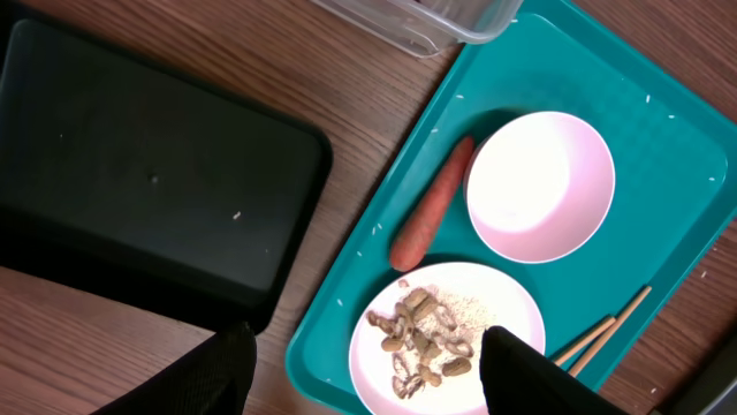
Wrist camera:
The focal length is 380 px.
(1) side-to-side offset of the carrot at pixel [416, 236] from fingertips
(A) 3.9 centimetres left
(B) 3.9 centimetres right
Solution: B
(2) For the black tray at pixel [165, 176], what's the left/right correction for the gripper?
(A) 17.0 centimetres left
(B) 17.0 centimetres right
Solution: A
(3) distance left right from fingers to the teal tray at pixel [556, 65]?
(A) 15.9 centimetres left
(B) 15.9 centimetres right
Solution: B
(4) wrist cam says up or down from the tool axis for the teal tray at pixel [556, 65]?
(A) up
(B) down
Solution: A
(5) The black tray at pixel [165, 176] is how far from the camera?
(A) 45.3 centimetres
(B) 66.2 centimetres
(C) 31.1 centimetres
Solution: C
